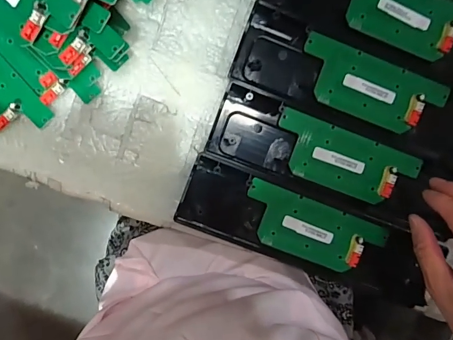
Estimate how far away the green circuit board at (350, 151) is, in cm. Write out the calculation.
Edges: (278, 122), (417, 176)
Real span ≈ 13.6 cm
Span in pixels = √((417 − 278)² + (176 − 122)²) = 149 px
Focal length ≈ 370 px
Distance = focal length × real span ÷ span in pixels = 370 × 13.6 ÷ 149 = 33.8 cm
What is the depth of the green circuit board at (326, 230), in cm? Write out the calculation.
Edges: (247, 191), (385, 245)
Real span ≈ 13.6 cm
Span in pixels = √((385 − 247)² + (245 − 191)²) = 148 px
Distance = focal length × real span ÷ span in pixels = 370 × 13.6 ÷ 148 = 34.0 cm
